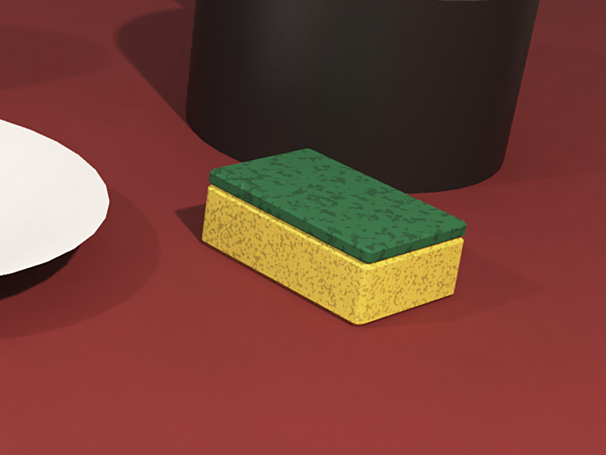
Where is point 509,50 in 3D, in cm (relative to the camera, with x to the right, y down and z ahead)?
(9.8, -8.4, 79.2)

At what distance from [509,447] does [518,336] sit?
91mm

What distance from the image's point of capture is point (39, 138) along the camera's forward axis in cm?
72.5

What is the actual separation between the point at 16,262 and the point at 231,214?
0.326 feet

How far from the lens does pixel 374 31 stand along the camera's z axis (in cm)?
75.3

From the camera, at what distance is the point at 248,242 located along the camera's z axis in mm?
681

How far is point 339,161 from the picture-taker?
2.556ft

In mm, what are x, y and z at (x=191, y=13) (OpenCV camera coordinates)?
(-68, -131, 1025)

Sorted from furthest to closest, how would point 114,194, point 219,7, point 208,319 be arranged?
point 219,7 > point 114,194 > point 208,319

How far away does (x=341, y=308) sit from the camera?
0.65 meters

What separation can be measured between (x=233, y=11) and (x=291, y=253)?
16.2cm

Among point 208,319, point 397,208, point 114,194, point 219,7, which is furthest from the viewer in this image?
point 219,7

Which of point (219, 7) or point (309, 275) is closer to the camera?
point (309, 275)

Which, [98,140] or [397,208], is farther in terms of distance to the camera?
[98,140]

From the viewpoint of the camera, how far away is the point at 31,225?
2.209 feet

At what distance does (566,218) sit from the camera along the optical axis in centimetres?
78.9

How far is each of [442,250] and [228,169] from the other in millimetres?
96

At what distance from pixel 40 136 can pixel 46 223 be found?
0.226ft

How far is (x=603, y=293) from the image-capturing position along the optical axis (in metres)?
0.71

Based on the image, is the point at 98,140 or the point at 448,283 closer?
the point at 448,283

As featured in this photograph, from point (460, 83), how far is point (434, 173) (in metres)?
0.05

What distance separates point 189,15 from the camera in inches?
40.17

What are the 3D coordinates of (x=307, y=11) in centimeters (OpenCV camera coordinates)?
(0.2, -9.7, 75.5)
